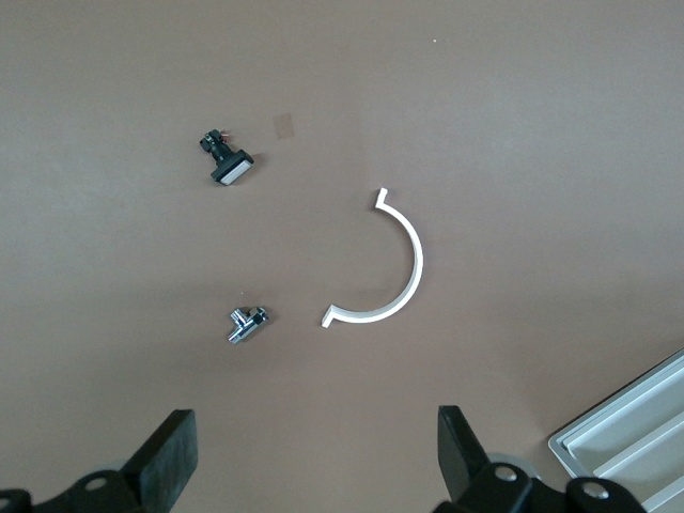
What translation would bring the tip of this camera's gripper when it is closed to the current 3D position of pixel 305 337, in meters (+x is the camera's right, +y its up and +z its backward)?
(-0.045, -0.042, -0.402)

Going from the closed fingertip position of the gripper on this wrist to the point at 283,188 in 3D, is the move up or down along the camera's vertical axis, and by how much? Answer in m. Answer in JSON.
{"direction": "up", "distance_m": 0.157}

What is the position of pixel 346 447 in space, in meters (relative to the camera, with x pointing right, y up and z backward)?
(0.002, -0.266, -0.590)

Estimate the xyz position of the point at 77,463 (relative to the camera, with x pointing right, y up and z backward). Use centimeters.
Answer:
(-38.3, -28.9, -58.7)

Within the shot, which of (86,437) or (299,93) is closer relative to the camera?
(299,93)

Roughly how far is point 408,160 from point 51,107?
0.460 meters

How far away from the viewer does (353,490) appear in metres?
0.600

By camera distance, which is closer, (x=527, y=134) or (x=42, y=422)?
(x=527, y=134)

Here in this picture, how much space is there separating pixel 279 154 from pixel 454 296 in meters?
0.299

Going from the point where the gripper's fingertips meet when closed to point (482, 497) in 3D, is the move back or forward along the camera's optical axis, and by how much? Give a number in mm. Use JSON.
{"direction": "back", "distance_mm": 69}

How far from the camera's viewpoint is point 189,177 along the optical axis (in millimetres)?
536

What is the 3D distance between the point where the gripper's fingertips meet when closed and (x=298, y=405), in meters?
0.443

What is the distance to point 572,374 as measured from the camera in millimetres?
578

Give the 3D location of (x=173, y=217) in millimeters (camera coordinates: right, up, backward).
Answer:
(-225, 57, -542)

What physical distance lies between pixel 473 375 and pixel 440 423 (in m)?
0.471

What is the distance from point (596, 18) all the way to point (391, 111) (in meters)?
0.280

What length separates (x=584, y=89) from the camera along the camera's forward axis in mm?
525

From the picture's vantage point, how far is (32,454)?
1.917 feet

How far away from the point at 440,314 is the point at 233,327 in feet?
0.927

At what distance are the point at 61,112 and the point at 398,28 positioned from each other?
440 millimetres

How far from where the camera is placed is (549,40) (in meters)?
0.517

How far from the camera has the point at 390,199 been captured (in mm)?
542

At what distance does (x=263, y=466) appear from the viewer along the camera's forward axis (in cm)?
59.3

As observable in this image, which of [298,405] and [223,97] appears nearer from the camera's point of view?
[223,97]

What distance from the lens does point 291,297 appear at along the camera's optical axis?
558 mm
